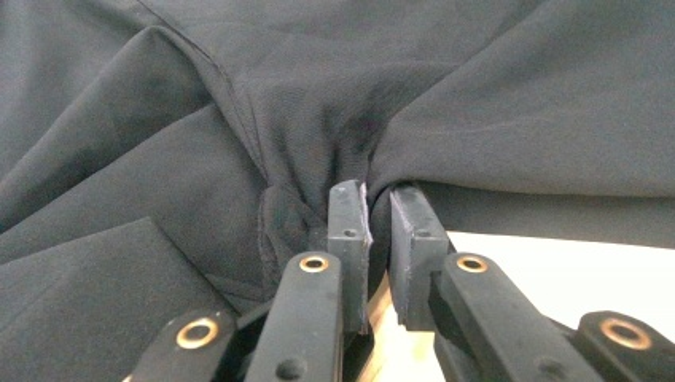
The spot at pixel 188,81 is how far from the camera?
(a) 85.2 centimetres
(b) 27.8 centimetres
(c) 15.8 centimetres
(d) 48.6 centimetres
c
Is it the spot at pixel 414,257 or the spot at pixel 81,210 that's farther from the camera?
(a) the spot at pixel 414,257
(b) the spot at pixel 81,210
b
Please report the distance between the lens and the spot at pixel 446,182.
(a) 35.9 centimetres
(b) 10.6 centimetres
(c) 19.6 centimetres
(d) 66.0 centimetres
b
